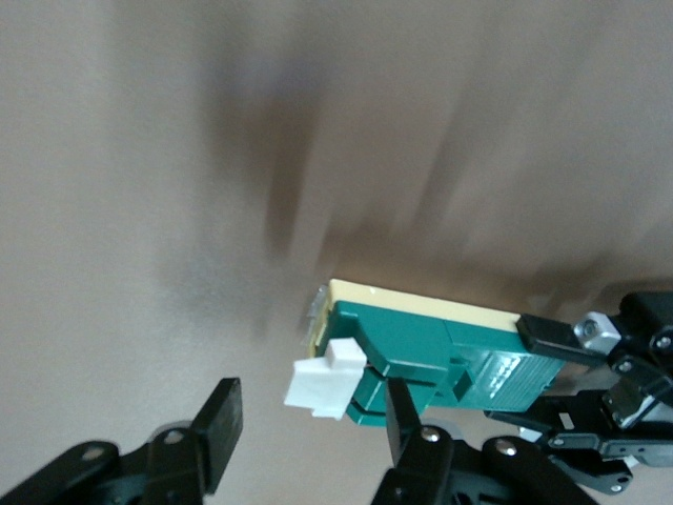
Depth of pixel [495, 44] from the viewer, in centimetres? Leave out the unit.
14.2
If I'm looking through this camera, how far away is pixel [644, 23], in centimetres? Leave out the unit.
14.4
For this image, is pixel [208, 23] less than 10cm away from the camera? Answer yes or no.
No
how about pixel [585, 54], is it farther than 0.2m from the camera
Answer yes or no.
No
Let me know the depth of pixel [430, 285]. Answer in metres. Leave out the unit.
0.198
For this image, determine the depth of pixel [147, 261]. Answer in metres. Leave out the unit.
0.175
